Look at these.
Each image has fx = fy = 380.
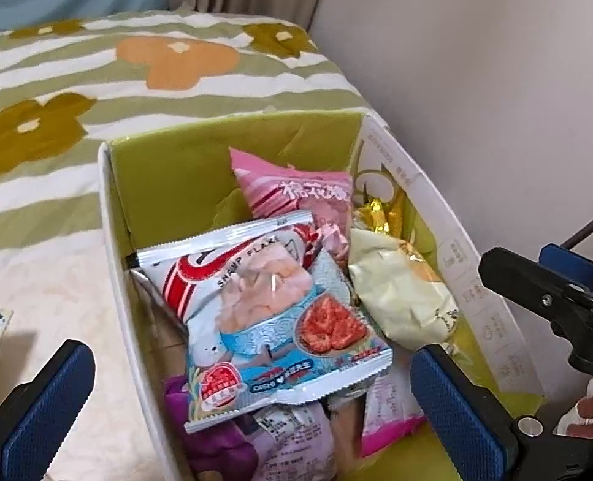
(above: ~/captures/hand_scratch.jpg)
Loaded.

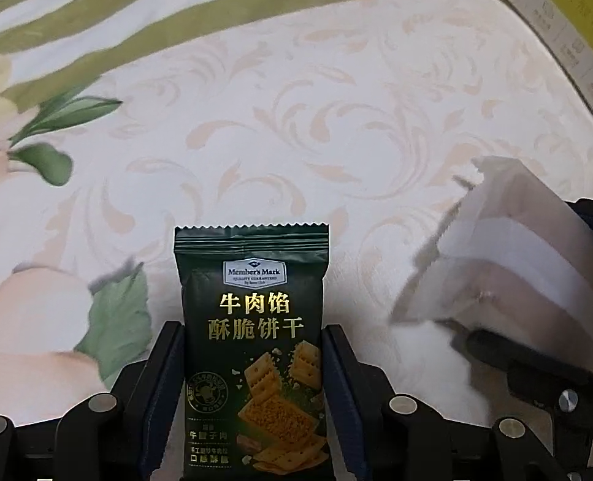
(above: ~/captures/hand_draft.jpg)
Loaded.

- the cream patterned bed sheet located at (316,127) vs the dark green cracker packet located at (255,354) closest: dark green cracker packet
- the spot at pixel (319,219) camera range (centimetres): 15
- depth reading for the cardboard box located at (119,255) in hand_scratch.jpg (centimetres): 22
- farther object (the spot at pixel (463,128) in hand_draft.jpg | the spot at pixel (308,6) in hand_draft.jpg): spot at pixel (308,6) in hand_draft.jpg
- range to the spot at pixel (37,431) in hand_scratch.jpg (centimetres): 6
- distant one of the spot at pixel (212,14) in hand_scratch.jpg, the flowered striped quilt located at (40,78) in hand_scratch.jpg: spot at pixel (212,14) in hand_scratch.jpg
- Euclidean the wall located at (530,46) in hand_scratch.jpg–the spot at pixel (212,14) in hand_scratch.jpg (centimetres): 95
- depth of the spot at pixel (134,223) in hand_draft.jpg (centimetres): 14
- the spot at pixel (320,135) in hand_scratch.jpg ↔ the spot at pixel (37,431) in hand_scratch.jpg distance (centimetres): 32
